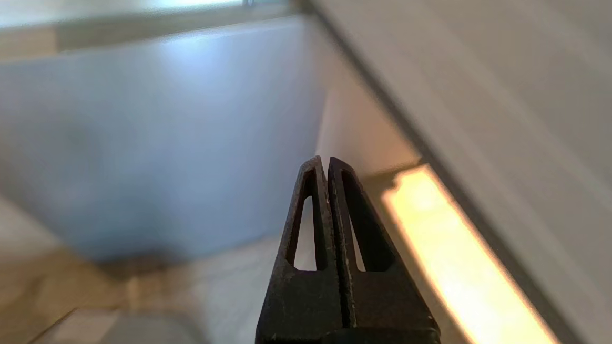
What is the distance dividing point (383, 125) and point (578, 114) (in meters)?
0.766

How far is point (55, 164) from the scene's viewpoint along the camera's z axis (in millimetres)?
556

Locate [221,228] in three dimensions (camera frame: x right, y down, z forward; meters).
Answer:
(-0.247, 0.164, 0.969)

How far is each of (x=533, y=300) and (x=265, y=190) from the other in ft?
2.235

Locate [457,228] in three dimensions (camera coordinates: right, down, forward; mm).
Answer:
(554, 208, 1263)

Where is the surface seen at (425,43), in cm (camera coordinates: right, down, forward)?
(10.1, -11.0, 29.3)

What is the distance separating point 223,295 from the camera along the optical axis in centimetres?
102.9

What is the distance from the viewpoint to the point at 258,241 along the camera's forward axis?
3.736 ft

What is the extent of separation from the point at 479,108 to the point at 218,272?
0.978 meters

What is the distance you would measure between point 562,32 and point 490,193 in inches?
4.96

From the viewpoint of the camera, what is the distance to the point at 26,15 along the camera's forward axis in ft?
1.423

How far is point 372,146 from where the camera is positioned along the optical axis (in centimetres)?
104.9

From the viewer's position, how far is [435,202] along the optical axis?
1322 millimetres

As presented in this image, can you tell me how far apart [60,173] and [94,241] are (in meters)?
0.276

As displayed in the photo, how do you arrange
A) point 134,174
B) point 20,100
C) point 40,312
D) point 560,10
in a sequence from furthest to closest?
point 40,312 > point 134,174 > point 20,100 > point 560,10

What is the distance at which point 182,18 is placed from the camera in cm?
49.4

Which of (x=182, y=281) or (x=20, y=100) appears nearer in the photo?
(x=20, y=100)

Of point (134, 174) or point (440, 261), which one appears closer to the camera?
point (134, 174)

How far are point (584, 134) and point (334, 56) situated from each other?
1.509ft

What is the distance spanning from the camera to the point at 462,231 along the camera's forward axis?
1.256 meters

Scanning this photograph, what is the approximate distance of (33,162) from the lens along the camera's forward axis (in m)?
0.537

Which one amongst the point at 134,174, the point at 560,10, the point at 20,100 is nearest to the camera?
the point at 560,10
